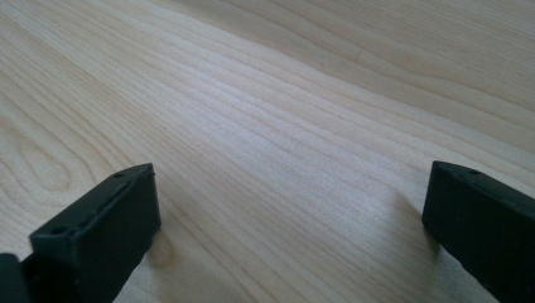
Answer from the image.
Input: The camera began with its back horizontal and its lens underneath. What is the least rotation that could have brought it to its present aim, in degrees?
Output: 27
